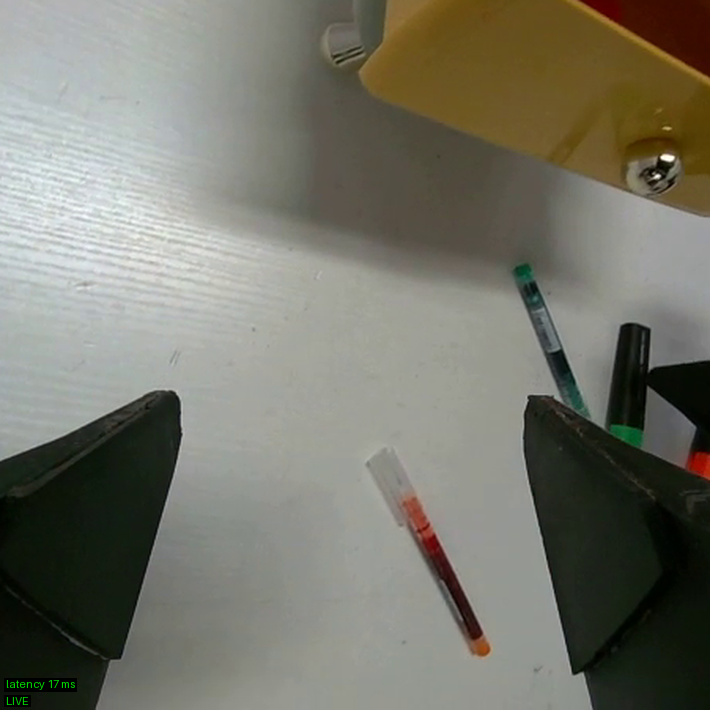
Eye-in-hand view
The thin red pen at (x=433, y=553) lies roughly 22.2 cm from the fingertips.
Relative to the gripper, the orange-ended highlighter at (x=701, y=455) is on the right.
